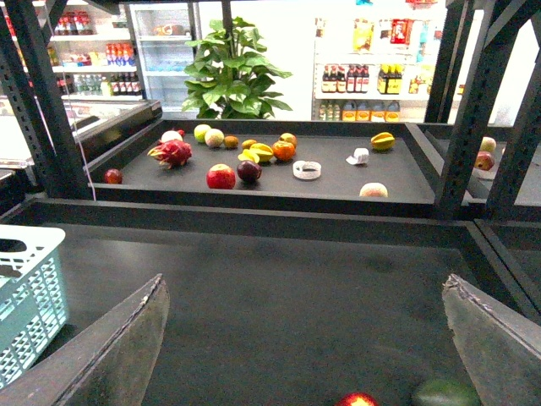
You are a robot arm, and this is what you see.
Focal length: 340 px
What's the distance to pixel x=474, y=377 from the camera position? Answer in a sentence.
The distance between the lens and pixel x=474, y=377 is 8.4 cm.
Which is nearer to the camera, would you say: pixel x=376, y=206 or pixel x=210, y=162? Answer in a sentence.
Between pixel x=376, y=206 and pixel x=210, y=162, the one closer to the camera is pixel x=376, y=206.
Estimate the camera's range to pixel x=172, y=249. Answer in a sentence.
Pixel x=172, y=249 is at a depth of 83.7 cm.
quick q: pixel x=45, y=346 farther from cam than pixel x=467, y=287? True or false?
true
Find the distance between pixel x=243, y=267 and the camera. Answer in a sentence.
The depth of pixel x=243, y=267 is 77.4 cm.
